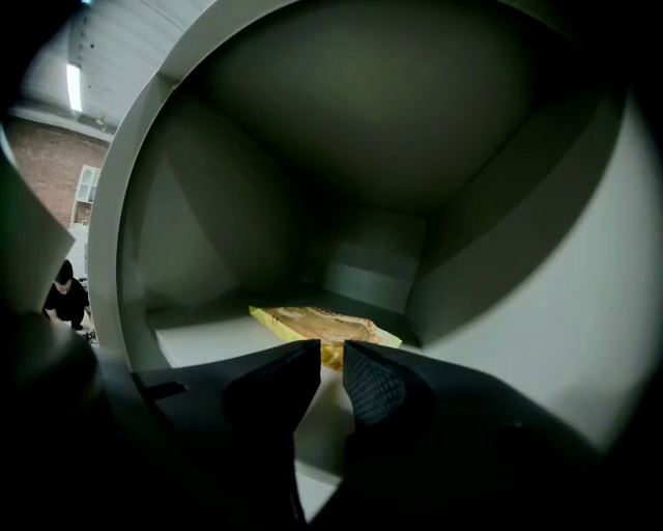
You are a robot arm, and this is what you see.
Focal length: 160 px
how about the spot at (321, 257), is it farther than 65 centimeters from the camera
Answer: no
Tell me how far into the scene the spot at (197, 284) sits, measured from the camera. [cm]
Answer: roughly 15.9 centimeters
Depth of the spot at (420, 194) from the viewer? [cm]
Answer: roughly 22.8 centimeters
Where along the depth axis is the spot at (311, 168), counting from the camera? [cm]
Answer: roughly 24.0 centimeters
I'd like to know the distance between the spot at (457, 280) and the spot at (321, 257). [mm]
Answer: roughly 320 millimeters
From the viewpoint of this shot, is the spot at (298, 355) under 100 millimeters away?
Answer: yes
